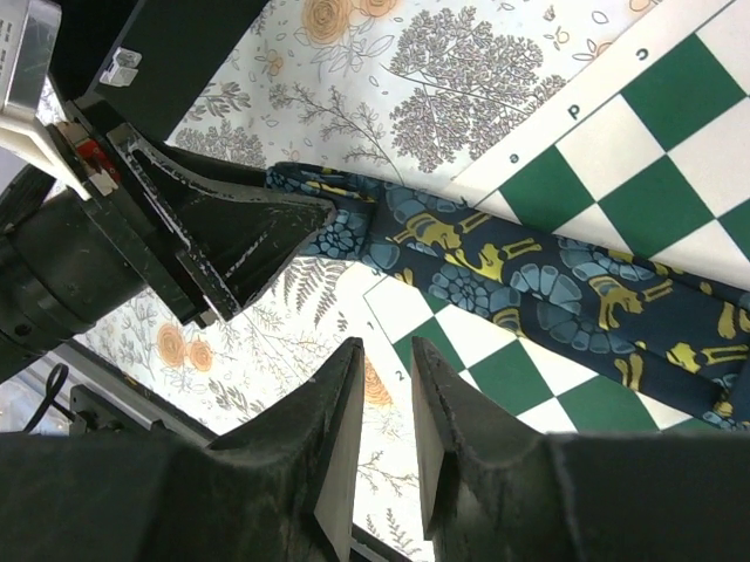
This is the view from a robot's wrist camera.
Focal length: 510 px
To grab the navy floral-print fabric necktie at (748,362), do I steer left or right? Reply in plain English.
To bring the tool in line with the navy floral-print fabric necktie at (748,362), nudge it right.
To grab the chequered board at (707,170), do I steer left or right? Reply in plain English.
To bring the tool in line with the chequered board at (707,170), nudge it right.
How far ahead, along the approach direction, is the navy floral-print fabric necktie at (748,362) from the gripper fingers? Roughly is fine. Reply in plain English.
Projected onto the approach axis, the distance from the fingertips to the navy floral-print fabric necktie at (748,362) comes to 1in.
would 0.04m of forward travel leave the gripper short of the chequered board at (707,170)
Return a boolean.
true
